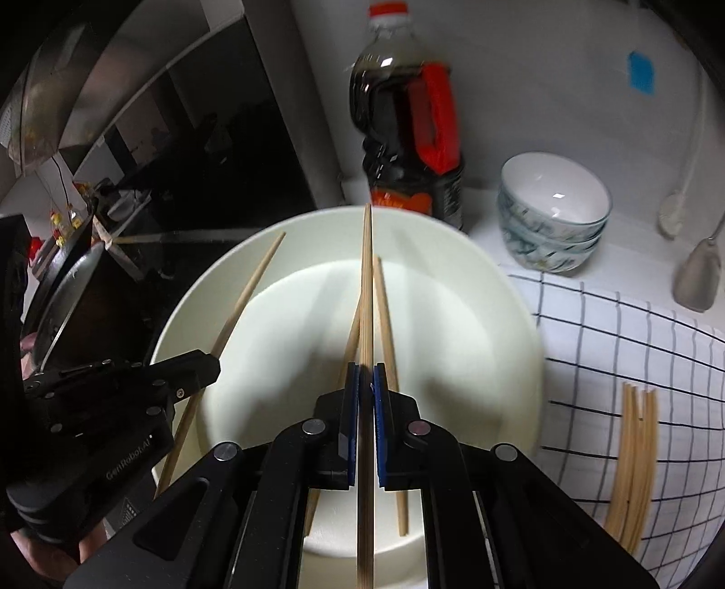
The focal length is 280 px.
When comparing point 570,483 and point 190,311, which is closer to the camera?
point 570,483

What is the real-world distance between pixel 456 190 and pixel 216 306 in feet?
0.837

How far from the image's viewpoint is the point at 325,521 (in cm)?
14.8

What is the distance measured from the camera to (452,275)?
0.219 m

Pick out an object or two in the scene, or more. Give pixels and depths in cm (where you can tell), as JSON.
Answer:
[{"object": "dark sauce bottle", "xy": [403, 136], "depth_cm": 19.6}, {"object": "single chopstick", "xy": [367, 272], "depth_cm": 16.1}, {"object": "checked cloth", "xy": [612, 340]}]

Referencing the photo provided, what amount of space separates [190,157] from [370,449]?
1.331ft

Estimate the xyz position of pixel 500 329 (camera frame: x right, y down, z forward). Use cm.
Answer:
(9.6, 1.4, 17.9)

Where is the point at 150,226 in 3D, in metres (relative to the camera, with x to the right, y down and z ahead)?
(-0.584, -0.226, 0.573)

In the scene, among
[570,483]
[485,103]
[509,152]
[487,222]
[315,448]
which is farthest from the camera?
[487,222]

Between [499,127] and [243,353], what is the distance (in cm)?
35.2

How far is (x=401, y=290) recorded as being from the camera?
9.60 inches

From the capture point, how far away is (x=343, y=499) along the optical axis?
0.156 m

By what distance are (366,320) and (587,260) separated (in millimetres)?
292

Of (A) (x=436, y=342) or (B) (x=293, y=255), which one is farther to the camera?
(B) (x=293, y=255)

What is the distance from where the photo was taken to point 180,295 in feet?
1.167

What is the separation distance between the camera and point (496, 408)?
17.2cm

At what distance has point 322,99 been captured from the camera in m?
0.266

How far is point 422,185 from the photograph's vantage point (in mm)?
221
